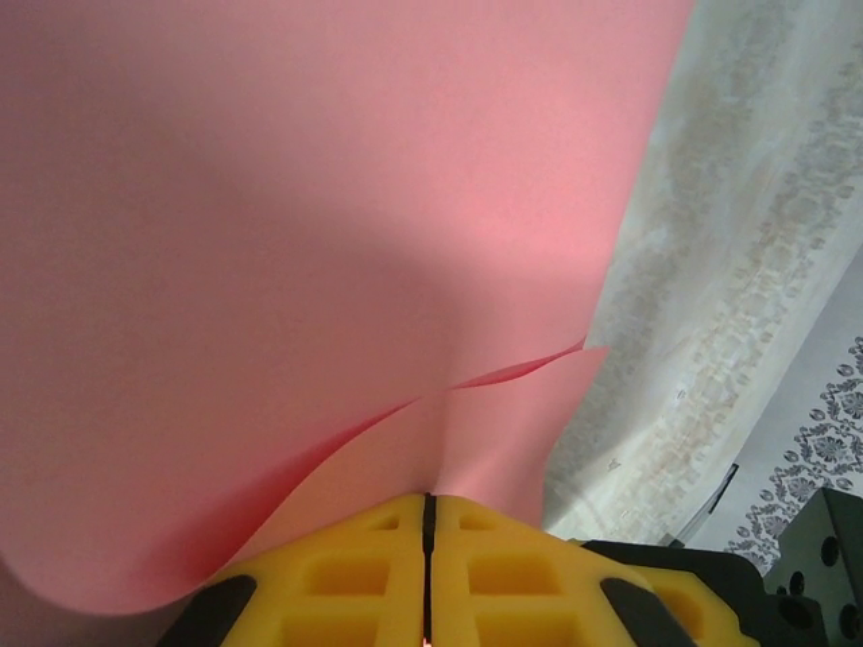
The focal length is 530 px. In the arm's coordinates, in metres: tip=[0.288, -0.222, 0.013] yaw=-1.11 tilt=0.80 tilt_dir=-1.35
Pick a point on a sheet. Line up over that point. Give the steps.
Sheet: at (271, 268)
Spot straight below the gripper: (412, 508)
Offset right in the picture ~ -0.018 m
Offset up in the picture ~ 0.057 m
Picture right, in the arm's axes = (cos(yaw), sin(yaw)) = (cos(-1.11), sin(-1.11)) = (0.445, -0.896)
Picture up, in the arm's axes = (-sin(yaw), cos(yaw)) = (0.896, 0.445)
Move = offset right * picture right + offset up * picture up = -0.018 * (0.445, -0.896) + 0.057 * (0.896, 0.445) = (0.043, 0.041) m
Goal = tip + move = (0.288, -0.222) + (0.043, 0.041) = (0.331, -0.181) m
Length of the move = sqrt(0.043**2 + 0.041**2) = 0.059 m
Lined up already (within 0.02 m)? 0.059 >= 0.02, so no
